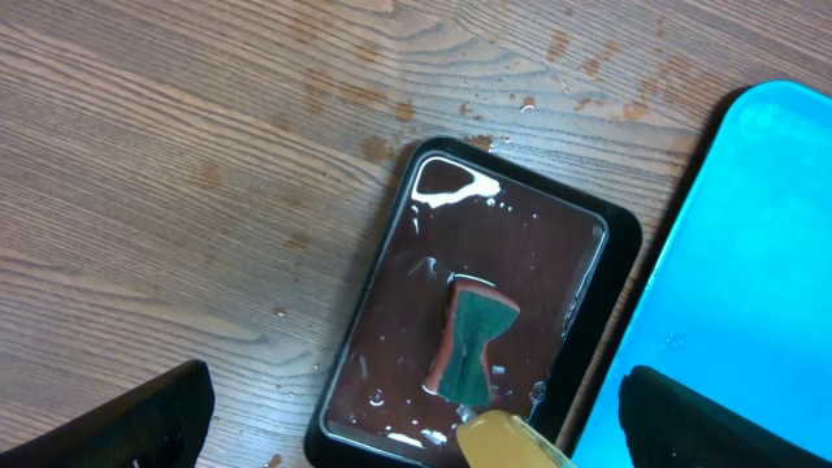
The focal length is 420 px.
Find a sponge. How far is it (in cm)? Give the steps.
Pixel: (484, 312)
Opposite edges: (452, 401), (489, 287)
Span in the image = sqrt((489 - 452)**2 + (401 - 287)**2) = 120 px
Real span ~ 9.6 cm
Distance from the camera = focal length * real span / span in the image = 420 * 9.6 / 120 = 33.6 cm
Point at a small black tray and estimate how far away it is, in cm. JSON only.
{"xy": [619, 258], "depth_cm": 33.4}
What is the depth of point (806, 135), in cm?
35.4
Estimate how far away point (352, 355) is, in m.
0.35
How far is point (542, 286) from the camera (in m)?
0.35
